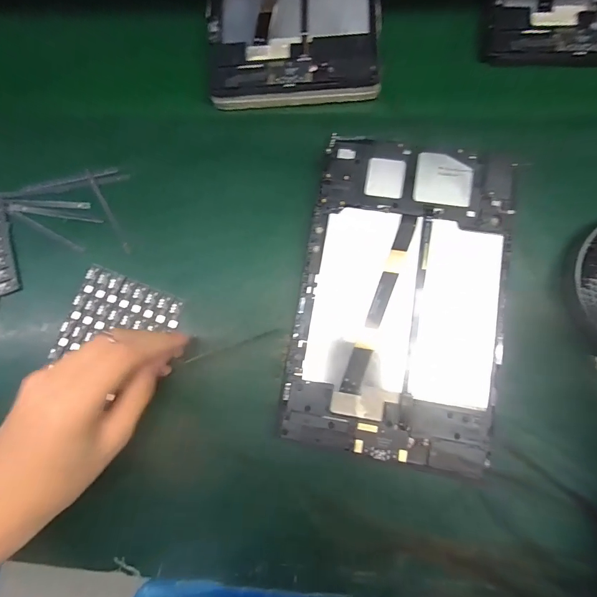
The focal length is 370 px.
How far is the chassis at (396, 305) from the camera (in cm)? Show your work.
Endpoints: (424, 149), (381, 460)
True size ~ 24.0 cm
Size in the image = sqrt((424 - 381)**2 + (460 - 149)**2) = 314 px
Distance from the camera = focal length * true size / size in the image = 370 * 24.0 / 314 = 28.3 cm
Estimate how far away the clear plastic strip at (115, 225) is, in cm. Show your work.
Endpoints: (124, 174), (126, 253)
True size ~ 7.2 cm
Size in the image = sqrt((126 - 124)**2 + (253 - 174)**2) = 79 px
Distance from the camera = focal length * true size / size in the image = 370 * 7.2 / 79 = 33.7 cm
